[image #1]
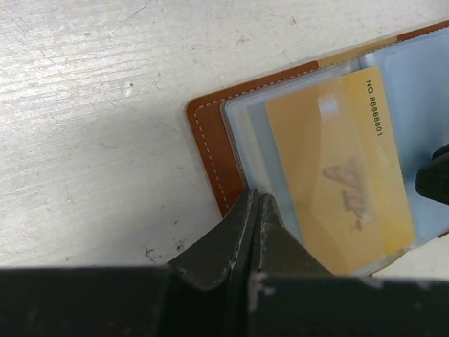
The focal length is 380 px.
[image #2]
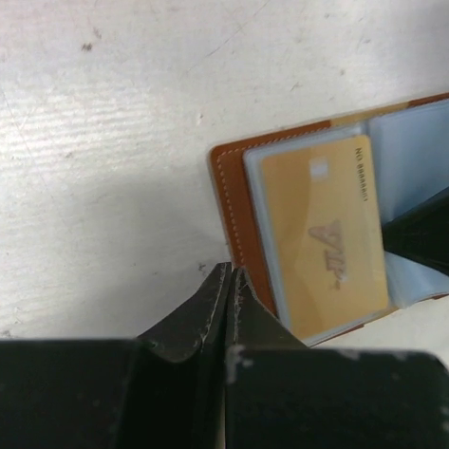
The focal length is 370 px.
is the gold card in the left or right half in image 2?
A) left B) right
B
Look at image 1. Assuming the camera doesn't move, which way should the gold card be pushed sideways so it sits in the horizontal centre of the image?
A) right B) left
B
